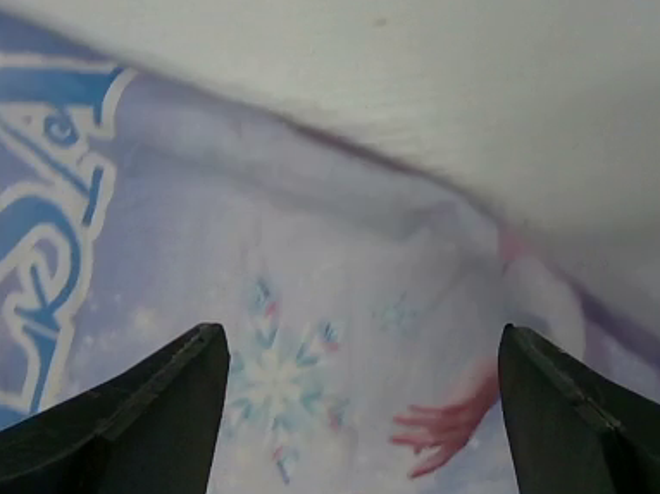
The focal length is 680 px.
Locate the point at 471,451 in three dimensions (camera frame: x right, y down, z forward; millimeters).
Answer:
(49, 71, 232)

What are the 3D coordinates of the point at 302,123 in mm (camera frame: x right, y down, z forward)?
(-9, -42, 232)

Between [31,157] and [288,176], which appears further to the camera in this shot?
[31,157]

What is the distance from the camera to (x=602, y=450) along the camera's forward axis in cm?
8.0

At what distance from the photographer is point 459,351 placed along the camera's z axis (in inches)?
9.02

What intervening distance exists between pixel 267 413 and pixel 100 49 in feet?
0.472

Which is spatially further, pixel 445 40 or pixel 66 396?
pixel 66 396

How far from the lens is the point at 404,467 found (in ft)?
0.780

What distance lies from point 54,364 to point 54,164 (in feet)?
0.250

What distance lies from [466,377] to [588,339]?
4.2 cm

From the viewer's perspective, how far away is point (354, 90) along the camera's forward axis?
22.6 cm

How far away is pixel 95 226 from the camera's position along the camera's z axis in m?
0.253

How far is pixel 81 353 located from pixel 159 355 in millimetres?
153

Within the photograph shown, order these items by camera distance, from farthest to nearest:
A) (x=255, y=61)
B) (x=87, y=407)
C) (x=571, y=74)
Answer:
(x=255, y=61), (x=571, y=74), (x=87, y=407)

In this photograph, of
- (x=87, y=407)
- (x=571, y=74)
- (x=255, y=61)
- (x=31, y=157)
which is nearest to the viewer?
(x=87, y=407)

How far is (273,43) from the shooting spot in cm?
23.1

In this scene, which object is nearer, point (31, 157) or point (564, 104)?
point (564, 104)

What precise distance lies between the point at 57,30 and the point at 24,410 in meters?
0.146

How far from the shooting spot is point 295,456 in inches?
9.69

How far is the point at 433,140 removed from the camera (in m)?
0.222

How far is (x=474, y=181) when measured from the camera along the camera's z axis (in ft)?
0.725

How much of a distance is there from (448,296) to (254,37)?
0.110 m

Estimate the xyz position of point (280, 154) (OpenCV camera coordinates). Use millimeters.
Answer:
(-17, -32, 235)
